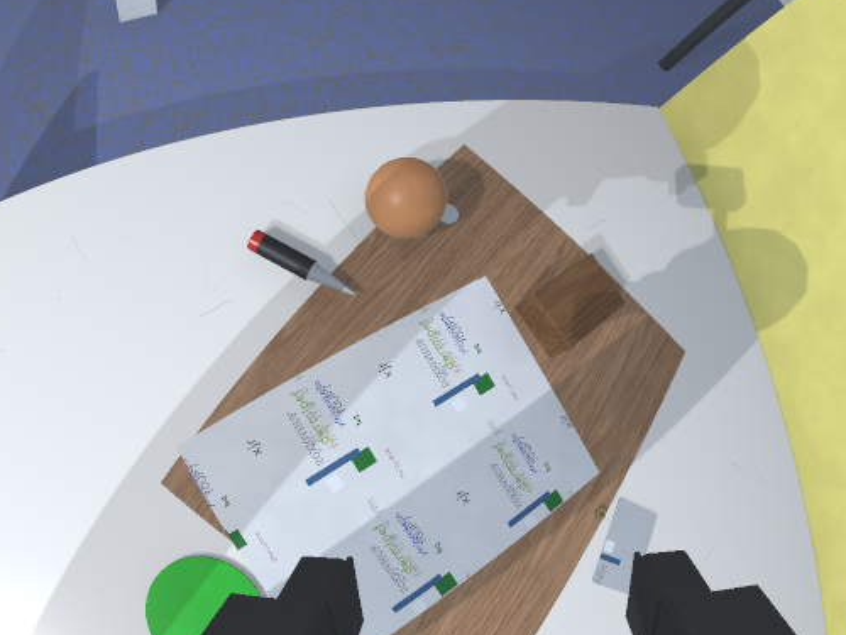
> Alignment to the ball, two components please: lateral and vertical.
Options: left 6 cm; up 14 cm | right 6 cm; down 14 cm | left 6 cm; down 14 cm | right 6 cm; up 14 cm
left 6 cm; up 14 cm
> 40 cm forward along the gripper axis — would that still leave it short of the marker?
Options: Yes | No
No
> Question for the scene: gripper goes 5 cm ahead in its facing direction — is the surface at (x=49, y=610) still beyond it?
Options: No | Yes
Yes
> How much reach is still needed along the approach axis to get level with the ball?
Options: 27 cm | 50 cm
27 cm
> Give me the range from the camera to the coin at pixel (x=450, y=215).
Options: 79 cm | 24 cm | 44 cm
44 cm
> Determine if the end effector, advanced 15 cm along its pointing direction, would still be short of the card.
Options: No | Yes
Yes
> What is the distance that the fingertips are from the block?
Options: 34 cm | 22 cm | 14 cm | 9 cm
34 cm
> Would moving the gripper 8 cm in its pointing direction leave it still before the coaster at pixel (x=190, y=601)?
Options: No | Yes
Yes
